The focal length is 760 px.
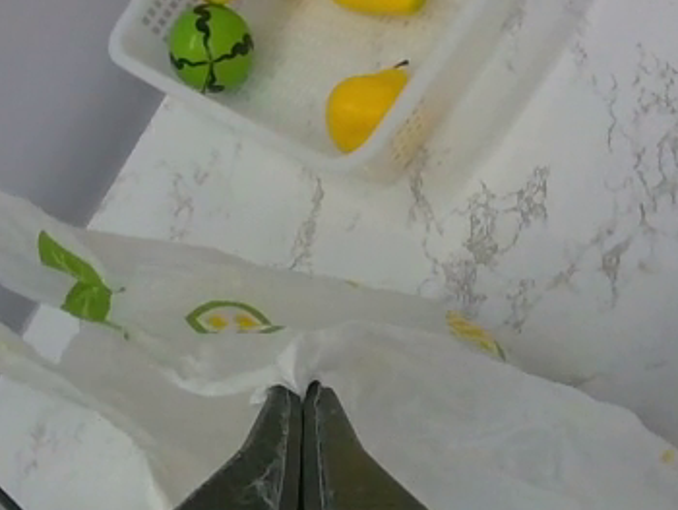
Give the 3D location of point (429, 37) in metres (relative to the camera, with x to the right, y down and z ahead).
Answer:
(0.081, -0.196, 0.700)

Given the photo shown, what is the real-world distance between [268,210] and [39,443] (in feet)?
1.055

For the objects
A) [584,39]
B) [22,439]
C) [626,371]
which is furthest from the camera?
[22,439]

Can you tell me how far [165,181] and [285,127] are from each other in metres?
0.146

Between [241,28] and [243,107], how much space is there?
77 mm

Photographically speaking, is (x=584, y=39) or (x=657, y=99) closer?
(x=657, y=99)

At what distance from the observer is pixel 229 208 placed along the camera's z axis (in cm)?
73.4

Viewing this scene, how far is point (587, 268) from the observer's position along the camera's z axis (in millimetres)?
560

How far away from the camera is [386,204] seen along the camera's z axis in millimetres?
657

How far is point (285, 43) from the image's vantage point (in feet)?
2.546

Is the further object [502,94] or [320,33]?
[320,33]

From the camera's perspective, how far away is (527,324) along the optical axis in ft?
1.847

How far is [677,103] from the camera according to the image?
580 millimetres

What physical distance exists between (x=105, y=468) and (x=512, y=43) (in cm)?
52.3

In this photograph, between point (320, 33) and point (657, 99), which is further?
point (320, 33)

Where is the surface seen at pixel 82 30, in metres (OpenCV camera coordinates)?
(-0.271, -0.236, 0.800)

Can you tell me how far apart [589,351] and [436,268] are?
137mm

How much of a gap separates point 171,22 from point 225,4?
0.058m

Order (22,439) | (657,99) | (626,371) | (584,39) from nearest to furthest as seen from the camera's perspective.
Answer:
(626,371) < (657,99) < (584,39) < (22,439)

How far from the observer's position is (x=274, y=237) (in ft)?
2.285

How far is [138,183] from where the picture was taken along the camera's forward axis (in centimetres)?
80.3

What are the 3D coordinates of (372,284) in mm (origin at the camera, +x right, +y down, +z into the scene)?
(28, 25, 632)

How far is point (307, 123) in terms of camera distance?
2.382 feet
